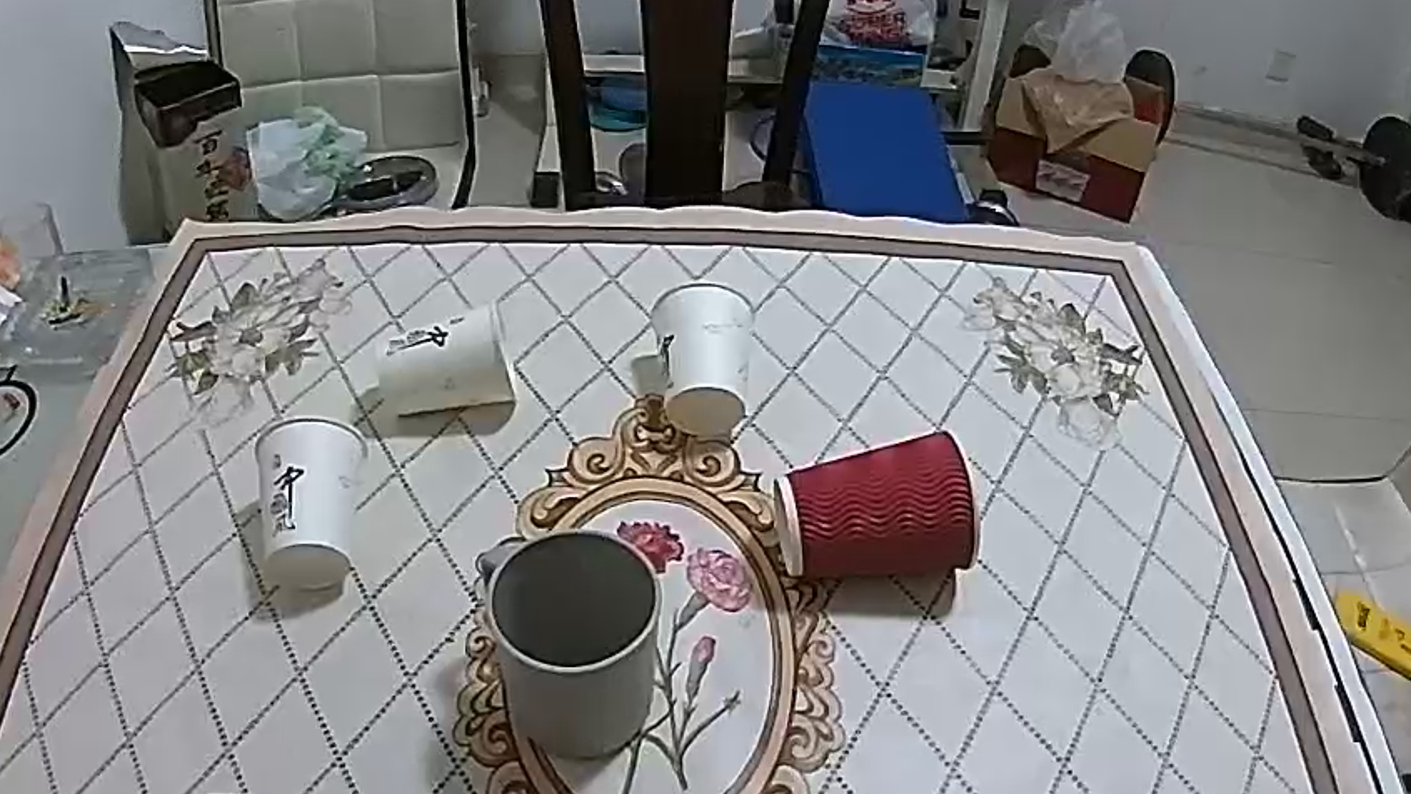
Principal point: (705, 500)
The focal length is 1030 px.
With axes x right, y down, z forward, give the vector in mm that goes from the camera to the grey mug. [-65, 47, 532]
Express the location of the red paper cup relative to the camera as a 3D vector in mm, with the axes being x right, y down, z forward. [103, 0, 587]
